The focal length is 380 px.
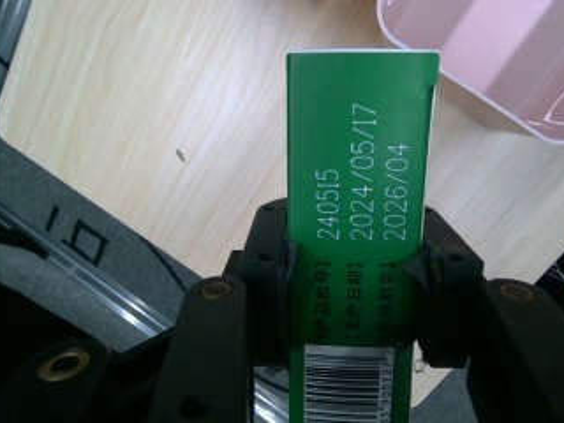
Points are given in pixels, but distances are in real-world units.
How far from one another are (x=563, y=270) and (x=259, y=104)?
0.388 m

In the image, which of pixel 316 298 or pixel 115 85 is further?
pixel 115 85

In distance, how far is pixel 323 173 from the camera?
8.1 centimetres

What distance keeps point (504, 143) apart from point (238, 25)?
0.279 m

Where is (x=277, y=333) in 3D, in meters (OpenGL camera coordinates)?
(-0.001, -0.025, -0.080)

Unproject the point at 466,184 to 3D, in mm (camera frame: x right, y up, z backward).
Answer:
(180, 27, -360)

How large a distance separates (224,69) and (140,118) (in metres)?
0.111

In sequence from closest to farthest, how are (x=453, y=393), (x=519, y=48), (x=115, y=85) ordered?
(x=519, y=48), (x=115, y=85), (x=453, y=393)

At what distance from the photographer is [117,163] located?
0.446 metres

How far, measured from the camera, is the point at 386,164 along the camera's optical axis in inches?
3.08

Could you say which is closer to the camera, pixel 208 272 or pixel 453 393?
pixel 208 272

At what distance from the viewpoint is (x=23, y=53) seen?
440 mm

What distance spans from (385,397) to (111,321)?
1398mm

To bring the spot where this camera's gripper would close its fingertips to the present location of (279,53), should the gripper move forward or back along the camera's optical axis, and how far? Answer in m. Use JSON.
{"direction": "forward", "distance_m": 0.262}

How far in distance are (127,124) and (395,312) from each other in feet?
1.359

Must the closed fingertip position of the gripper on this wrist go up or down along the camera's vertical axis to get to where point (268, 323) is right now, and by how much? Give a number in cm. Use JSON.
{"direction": "down", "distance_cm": 1.7}

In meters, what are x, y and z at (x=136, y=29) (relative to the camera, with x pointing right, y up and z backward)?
(-0.149, 0.188, -0.401)

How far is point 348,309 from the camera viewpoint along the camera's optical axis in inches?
3.36

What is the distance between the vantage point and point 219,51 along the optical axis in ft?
1.268

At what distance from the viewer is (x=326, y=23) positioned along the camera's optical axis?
356 millimetres

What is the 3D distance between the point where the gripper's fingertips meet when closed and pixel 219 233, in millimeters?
338

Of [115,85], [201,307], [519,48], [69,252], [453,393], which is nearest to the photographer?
[201,307]

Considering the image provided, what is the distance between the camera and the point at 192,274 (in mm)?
1203

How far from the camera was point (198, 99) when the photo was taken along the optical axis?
404 mm

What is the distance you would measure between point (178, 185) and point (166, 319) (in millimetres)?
954

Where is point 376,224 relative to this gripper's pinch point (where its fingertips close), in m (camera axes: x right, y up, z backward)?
(0.002, 0.004, 0.030)

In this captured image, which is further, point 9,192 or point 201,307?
point 9,192
